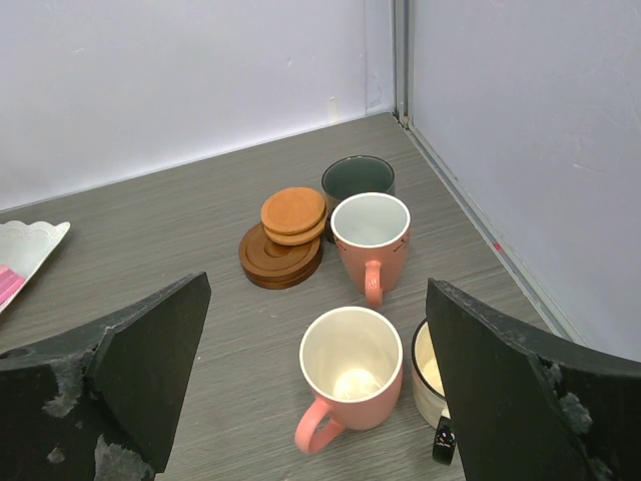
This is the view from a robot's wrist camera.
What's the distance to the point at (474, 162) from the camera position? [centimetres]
56.4
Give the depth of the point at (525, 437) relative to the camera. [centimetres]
7.7
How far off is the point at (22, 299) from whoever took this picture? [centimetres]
54.7
